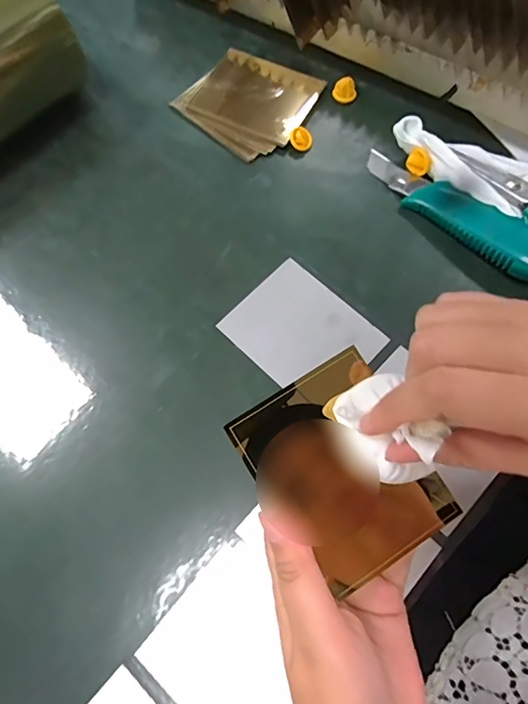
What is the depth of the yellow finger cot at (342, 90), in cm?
39.9
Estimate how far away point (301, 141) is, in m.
0.380
